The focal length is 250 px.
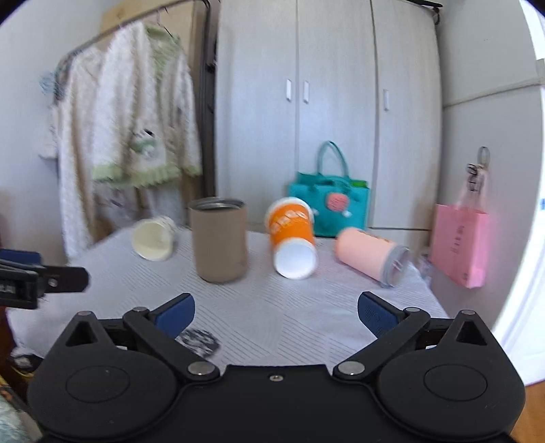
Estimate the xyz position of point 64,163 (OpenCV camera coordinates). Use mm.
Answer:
(-794, -281, 676)

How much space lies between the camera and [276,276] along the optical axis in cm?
35.5

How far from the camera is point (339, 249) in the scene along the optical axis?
0.388 meters

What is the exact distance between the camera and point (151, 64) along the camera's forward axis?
0.657m

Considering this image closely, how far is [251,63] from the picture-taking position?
2.945 ft

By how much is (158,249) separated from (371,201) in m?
0.974

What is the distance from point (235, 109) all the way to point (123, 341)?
3.550 feet

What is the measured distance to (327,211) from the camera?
0.912m

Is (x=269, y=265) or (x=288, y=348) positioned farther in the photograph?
(x=269, y=265)

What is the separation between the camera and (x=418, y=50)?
0.819 metres

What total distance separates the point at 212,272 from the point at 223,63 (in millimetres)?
999

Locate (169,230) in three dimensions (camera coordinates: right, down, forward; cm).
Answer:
(-17.5, -1.2, 39.4)

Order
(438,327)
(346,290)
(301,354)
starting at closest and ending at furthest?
(438,327), (301,354), (346,290)

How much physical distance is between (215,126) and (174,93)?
9.29 inches

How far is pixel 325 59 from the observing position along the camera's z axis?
881 millimetres

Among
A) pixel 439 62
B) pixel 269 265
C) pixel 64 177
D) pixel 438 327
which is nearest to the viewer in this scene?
pixel 438 327

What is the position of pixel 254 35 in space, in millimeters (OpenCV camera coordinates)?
(-88, -885, 846)

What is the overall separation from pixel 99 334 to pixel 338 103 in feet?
3.698

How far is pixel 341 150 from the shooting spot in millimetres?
1024

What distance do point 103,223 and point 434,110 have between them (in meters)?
1.956

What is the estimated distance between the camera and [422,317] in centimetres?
8.1

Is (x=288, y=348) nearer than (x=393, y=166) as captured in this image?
Yes

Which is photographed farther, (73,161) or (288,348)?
(73,161)
